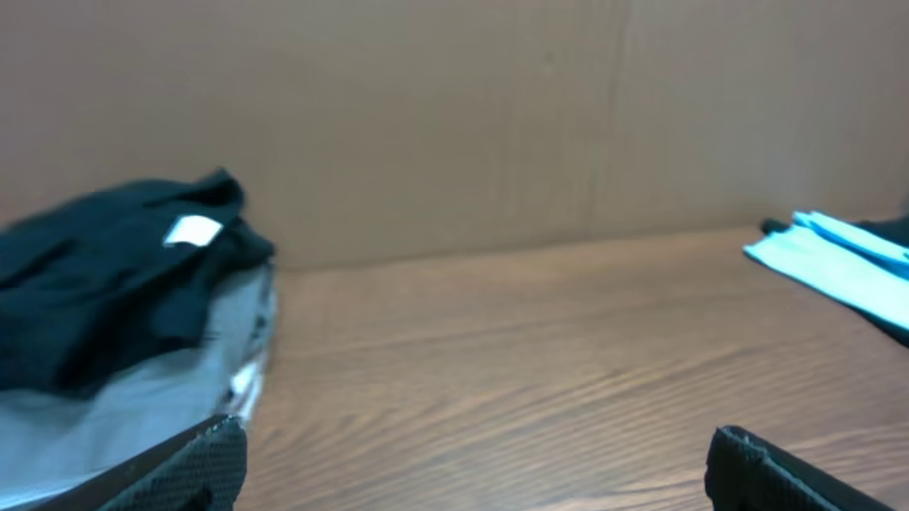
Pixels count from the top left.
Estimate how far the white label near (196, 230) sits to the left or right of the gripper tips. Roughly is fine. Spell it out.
left twenty-one centimetres

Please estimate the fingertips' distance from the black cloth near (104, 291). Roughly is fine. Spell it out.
thirty-four centimetres

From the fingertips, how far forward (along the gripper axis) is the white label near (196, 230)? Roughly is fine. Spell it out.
twenty-seven centimetres

